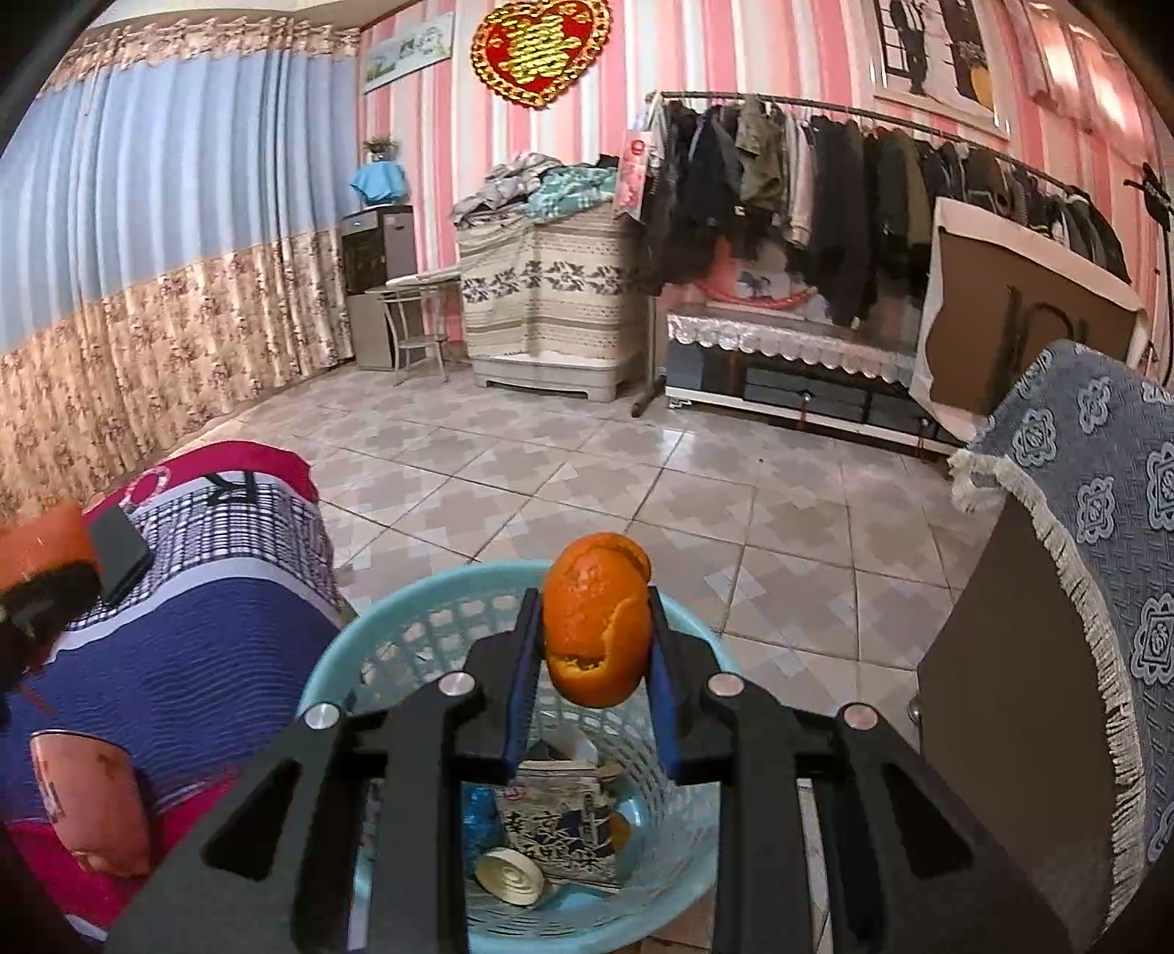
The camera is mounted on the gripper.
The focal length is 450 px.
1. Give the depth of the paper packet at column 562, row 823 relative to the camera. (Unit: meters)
Roughly 0.277 meters
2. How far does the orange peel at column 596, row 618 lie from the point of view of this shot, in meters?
Roughly 0.094 meters
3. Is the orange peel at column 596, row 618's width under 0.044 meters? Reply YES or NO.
YES
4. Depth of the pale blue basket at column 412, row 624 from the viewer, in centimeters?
Roughly 28.2 centimeters
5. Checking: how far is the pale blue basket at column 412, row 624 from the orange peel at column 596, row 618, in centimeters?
Roughly 23.5 centimeters
